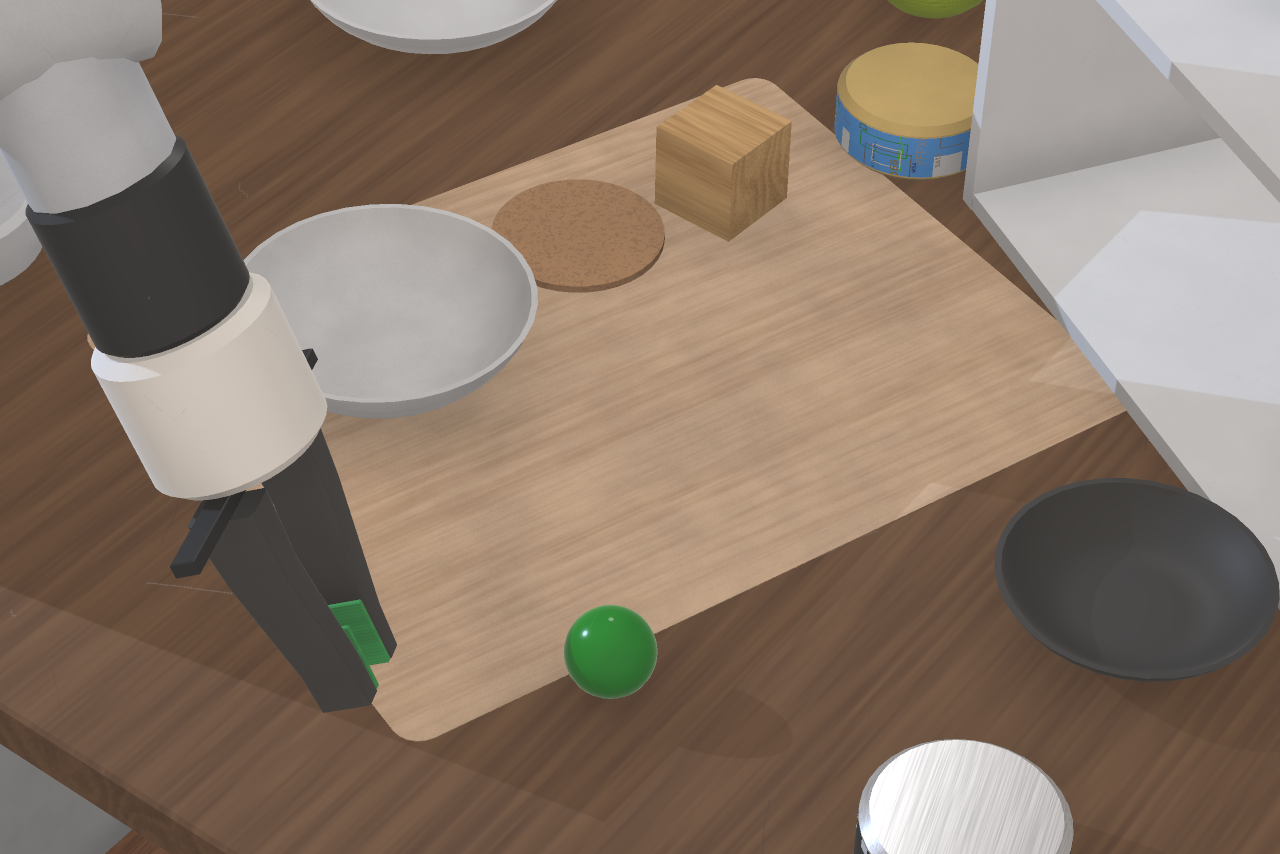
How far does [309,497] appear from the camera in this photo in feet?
3.31

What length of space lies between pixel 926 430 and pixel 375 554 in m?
0.27

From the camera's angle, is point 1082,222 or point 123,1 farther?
point 1082,222

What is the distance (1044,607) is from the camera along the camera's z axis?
120.8 cm

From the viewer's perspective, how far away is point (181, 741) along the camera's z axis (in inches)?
45.28

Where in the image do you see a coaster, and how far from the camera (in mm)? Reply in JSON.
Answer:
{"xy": [582, 234], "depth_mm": 1402}

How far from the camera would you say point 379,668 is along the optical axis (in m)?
1.18

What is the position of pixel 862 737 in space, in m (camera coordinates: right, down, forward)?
(0.094, 0.131, 1.157)

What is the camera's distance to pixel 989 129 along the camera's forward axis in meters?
1.40

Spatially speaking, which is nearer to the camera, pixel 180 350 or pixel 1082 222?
pixel 180 350

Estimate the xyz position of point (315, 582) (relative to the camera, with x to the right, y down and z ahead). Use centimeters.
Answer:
(-12.1, 5.8, 102.4)

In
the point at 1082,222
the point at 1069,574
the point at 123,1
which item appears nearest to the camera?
the point at 123,1

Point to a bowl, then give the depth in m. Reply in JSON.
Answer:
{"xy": [399, 304], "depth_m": 1.358}

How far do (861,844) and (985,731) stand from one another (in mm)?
106

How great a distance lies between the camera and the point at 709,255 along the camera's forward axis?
1398 mm

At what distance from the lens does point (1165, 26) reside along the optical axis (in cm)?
121.4

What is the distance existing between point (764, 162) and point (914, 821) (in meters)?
0.43

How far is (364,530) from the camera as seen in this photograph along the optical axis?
4.085 feet

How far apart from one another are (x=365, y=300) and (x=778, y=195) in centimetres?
22.6
